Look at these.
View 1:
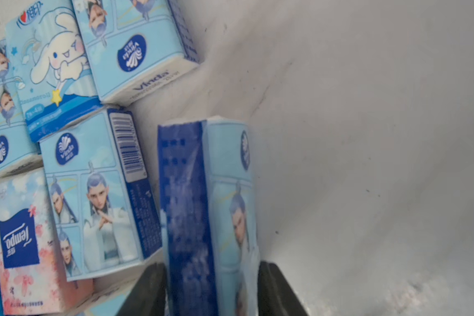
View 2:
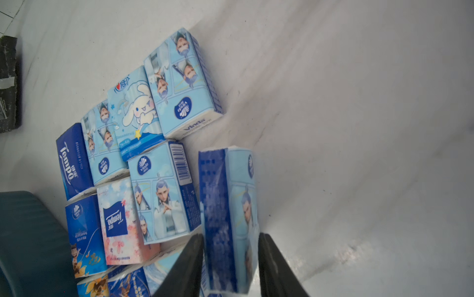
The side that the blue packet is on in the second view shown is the left.
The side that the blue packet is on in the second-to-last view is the left.
